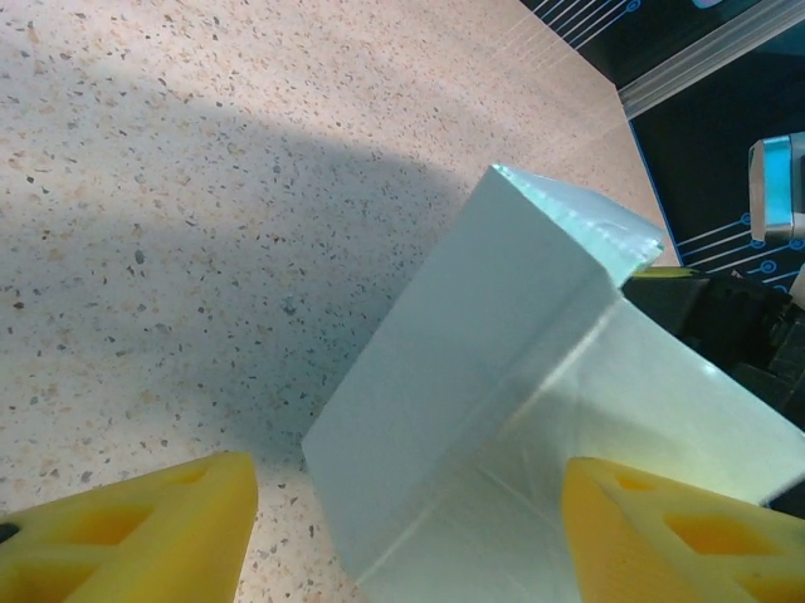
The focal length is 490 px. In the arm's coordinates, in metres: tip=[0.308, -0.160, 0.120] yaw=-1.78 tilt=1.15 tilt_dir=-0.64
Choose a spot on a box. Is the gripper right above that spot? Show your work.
Box: at (503, 377)
Where the gripper would land: (186, 515)
Gap right in the picture ≈ 0.011 m
Gap up in the picture ≈ 0.020 m
Picture right, in the arm's axes = (cos(yaw), sin(yaw)) = (cos(-1.78), sin(-1.78)) = (-0.208, -0.978)
Picture up, in the arm's axes = (-sin(yaw), cos(yaw)) = (0.978, -0.208)
Move = gap right × picture right + gap up × picture up = 0.011 × (-0.208, -0.978) + 0.020 × (0.978, -0.208) = (0.017, -0.015) m
Target = tip + move = (0.308, -0.160) + (0.017, -0.015) = (0.325, -0.175) m
Length of the move = √(0.017² + (-0.015)²) = 0.023 m
Lined up (within 0.02 m)? 0.023 ≥ 0.02, so no
